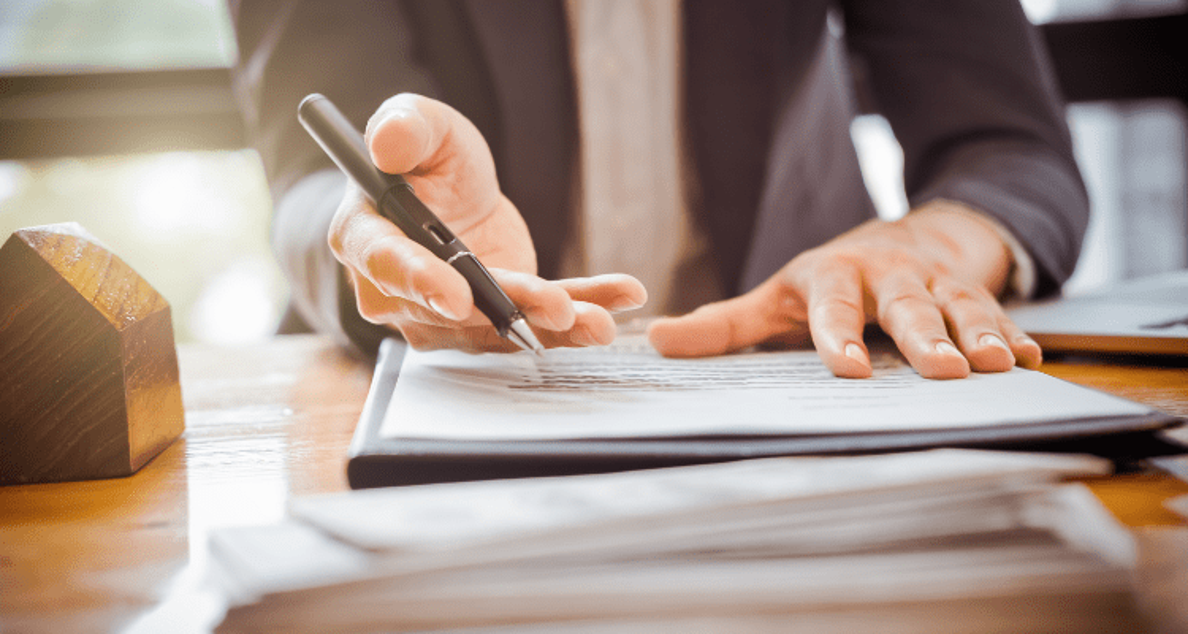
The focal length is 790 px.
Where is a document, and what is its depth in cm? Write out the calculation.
Pixel: (704, 398)
Opposite edges: (393, 398), (1147, 411)
Span in pixels = sqrt((1147 - 393)^2 + (411 - 398)^2) = 754 px
True span: about 23.6 cm
Distance = focal length * true span / span in pixels = 790 * 23.6 / 754 = 24.7 cm
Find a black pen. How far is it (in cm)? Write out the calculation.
Pixel: (412, 214)
Opposite edges: (301, 100), (542, 351)
Span in pixels = sqrt((542 - 301)^2 + (351 - 100)^2) = 348 px
True span: about 12.9 cm
Distance = focal length * true span / span in pixels = 790 * 12.9 / 348 = 29.3 cm
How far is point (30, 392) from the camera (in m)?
0.24
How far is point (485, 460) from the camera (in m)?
0.20
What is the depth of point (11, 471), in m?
0.24
